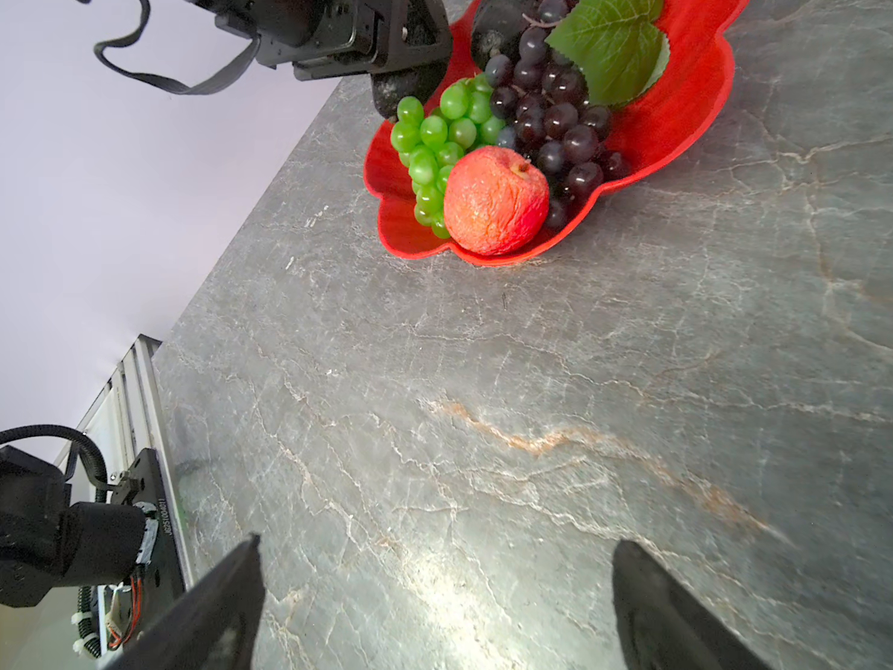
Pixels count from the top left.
Operator: What is the up/down distance the TCP must travel in the tool frame to align with the green leaf?
A) up by 12 cm
B) down by 12 cm
Robot: A
Operator: Which way, and how far, should the hand shift sideways to be centered on the red fruit bowl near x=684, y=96?
A) left by 14 cm
B) right by 14 cm
Robot: B
Operator: offset fingertips→the red apple, gripper frame, all three axes
A) right by 3 cm; down by 5 cm; forward by 15 cm
B) left by 3 cm; down by 5 cm; forward by 15 cm
C) right by 3 cm; up by 5 cm; forward by 15 cm
D) left by 3 cm; up by 5 cm; forward by 15 cm
Robot: C
Operator: remaining fingertip advance to the green leaf?
A) 5 cm
B) 22 cm
C) 2 cm
D) 10 cm
Robot: B
Operator: sideways move needed to align with the green leaf?
A) right by 10 cm
B) left by 10 cm
Robot: A
Operator: Forward gap along the tool axis between gripper tips and the red fruit bowl?
A) 18 cm
B) 11 cm
Robot: A
